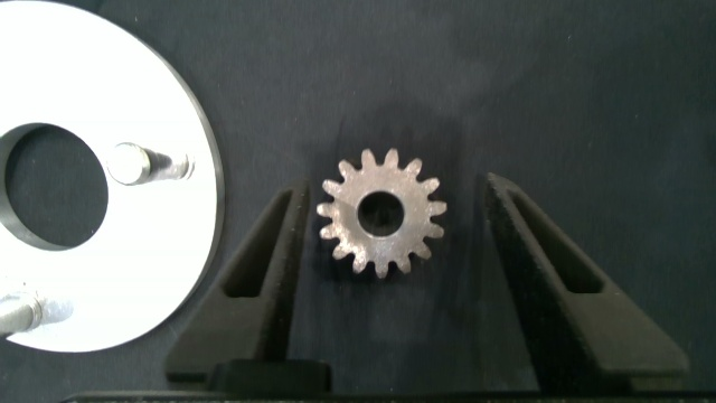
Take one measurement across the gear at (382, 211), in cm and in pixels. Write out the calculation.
Actual size ≈ 3.6 cm
Edge pixels: (371, 261), (396, 150)
Apparent size = √((396 - 371)² + (261 - 150)²) = 114 px
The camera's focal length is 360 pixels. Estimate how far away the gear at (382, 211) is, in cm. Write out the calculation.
Distance = focal length × actual size / apparent size = 360 × 3.6 / 114 = 11.4 cm
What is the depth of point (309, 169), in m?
0.14
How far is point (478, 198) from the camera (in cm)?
13.8
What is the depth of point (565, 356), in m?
0.07
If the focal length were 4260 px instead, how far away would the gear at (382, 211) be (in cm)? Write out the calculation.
Distance = focal length × actual size / apparent size = 4260 × 3.6 / 114 = 134.5 cm
